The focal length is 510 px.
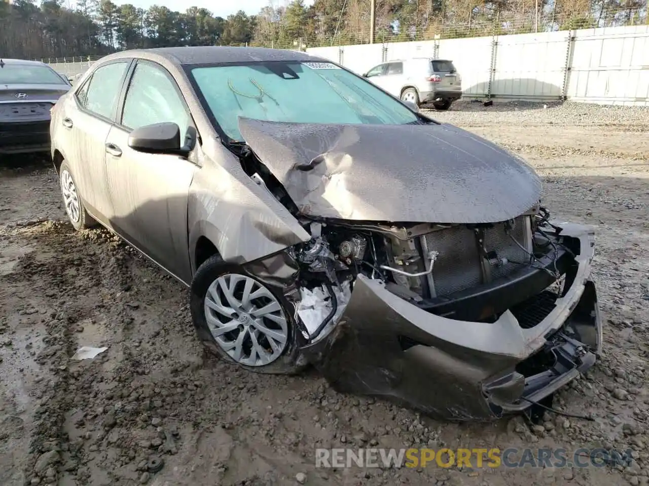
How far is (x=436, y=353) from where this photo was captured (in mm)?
2064

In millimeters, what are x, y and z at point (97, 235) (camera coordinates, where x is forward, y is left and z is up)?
(4914, 2200, 71)

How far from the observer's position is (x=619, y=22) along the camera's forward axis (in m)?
26.6

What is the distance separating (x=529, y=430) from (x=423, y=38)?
29523 mm

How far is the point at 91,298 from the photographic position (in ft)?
12.3

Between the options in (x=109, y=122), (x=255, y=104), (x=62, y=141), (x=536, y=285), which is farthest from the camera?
(x=62, y=141)

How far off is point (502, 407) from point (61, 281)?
3449 mm

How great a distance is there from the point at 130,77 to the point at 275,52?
1.07 metres

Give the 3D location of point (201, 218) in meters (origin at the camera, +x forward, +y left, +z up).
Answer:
(2.77, 0.67, 0.13)

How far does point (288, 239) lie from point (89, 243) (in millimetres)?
3216

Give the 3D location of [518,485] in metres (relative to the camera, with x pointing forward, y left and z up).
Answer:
(2.11, -0.81, -1.01)

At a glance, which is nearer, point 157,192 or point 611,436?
point 611,436

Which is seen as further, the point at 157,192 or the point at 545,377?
the point at 157,192

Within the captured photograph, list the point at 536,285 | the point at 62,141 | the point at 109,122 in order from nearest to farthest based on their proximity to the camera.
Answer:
the point at 536,285
the point at 109,122
the point at 62,141

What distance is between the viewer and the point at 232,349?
2.82 metres

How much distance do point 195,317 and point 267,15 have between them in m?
58.1

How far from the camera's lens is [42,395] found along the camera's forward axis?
2668mm

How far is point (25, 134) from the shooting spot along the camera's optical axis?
291 inches

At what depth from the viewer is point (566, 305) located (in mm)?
2473

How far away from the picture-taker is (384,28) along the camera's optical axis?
39.6 meters

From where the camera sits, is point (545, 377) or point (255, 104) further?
point (255, 104)

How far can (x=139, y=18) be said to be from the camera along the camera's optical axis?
60906mm

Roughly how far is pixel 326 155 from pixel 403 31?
3822 centimetres
